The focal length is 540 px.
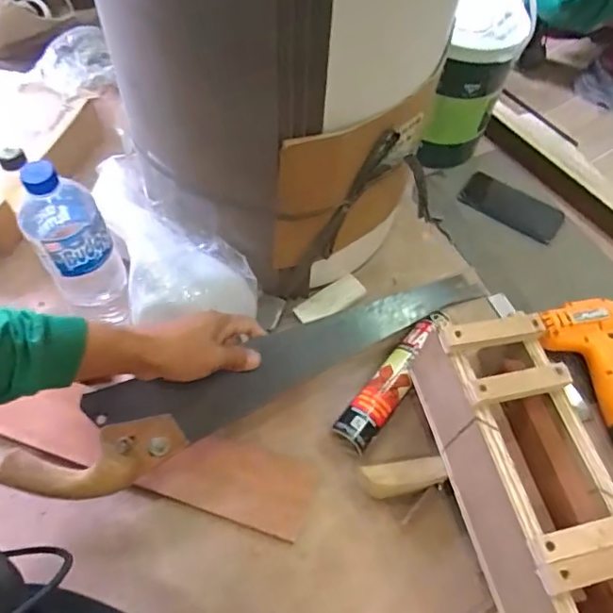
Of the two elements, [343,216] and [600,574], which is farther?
[343,216]

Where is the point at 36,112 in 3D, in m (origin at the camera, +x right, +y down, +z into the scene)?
(-0.402, -0.288, 0.803)

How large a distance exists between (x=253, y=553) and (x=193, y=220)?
384 mm

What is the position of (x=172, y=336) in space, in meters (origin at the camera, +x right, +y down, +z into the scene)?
(-0.132, 0.029, 0.530)

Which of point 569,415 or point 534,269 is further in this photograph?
point 534,269

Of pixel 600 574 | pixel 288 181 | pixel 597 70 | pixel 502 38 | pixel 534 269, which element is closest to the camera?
pixel 600 574

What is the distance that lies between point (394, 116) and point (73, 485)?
19.45 inches

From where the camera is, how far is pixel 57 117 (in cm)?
79.5

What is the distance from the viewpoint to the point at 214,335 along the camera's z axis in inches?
21.93

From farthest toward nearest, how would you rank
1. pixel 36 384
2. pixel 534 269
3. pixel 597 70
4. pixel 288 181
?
pixel 597 70, pixel 534 269, pixel 288 181, pixel 36 384

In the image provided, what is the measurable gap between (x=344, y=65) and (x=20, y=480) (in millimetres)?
505

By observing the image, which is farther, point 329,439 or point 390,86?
point 329,439

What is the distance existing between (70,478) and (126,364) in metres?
0.143

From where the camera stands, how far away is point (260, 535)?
1.906ft

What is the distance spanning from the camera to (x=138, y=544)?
577mm

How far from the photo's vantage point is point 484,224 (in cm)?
83.8

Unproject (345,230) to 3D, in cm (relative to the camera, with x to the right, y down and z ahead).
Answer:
(4.7, -9.1, 64.6)

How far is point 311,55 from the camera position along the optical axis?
42.9 centimetres

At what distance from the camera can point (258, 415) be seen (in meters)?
0.638

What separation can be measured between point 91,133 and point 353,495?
653mm

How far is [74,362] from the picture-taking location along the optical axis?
1.585 feet

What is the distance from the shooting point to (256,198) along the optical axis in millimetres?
560

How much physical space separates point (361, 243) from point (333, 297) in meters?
0.083
